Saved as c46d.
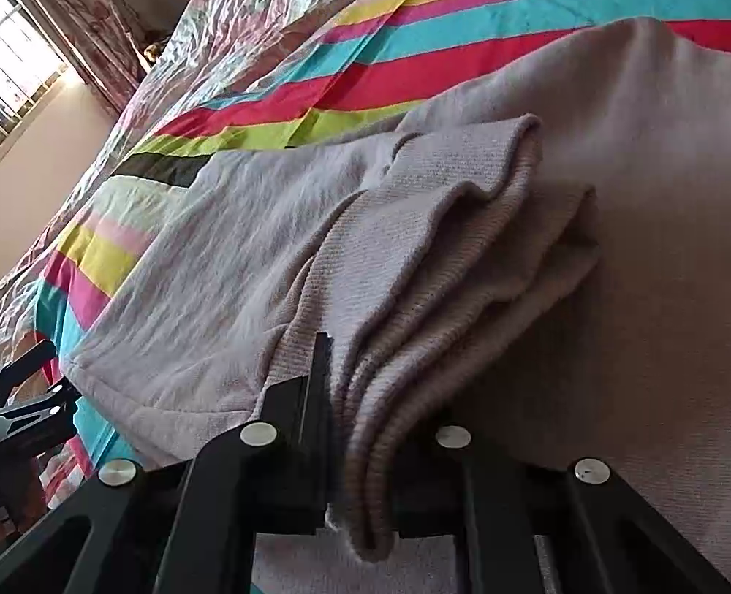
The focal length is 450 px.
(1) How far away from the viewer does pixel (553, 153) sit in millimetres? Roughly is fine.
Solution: 178 millimeters
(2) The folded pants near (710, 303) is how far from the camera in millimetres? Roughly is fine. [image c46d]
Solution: 114 millimeters
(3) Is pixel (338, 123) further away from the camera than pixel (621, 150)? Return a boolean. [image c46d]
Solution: True
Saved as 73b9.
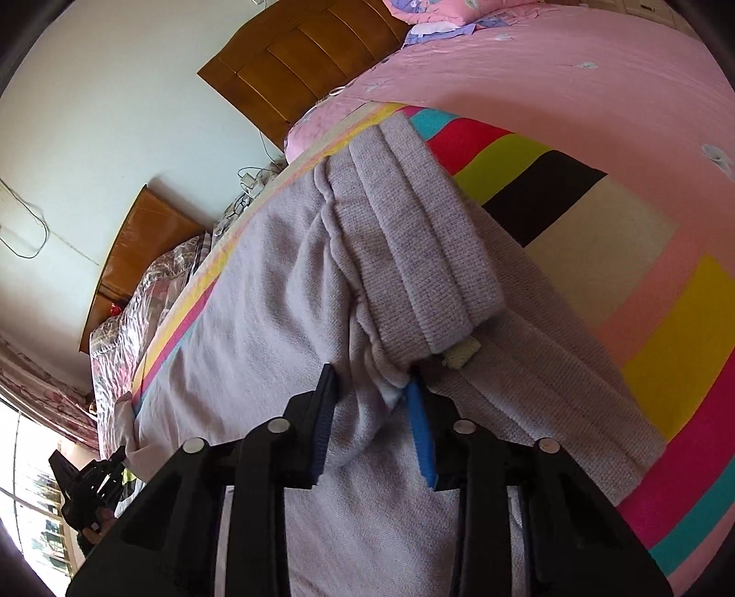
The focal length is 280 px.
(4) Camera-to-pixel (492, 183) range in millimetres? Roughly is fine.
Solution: 161 millimeters
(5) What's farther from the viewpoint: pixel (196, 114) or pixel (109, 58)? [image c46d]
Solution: Pixel (109, 58)
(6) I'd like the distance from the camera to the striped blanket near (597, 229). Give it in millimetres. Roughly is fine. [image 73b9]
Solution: 109 millimeters
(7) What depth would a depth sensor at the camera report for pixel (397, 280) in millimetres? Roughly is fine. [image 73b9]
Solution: 109 millimeters
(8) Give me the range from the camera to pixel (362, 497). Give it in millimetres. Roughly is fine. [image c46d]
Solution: 88 millimeters
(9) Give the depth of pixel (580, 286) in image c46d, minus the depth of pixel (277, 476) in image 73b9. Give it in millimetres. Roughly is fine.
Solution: 84 millimeters
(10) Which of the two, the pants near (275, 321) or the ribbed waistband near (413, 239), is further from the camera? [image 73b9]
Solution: The pants
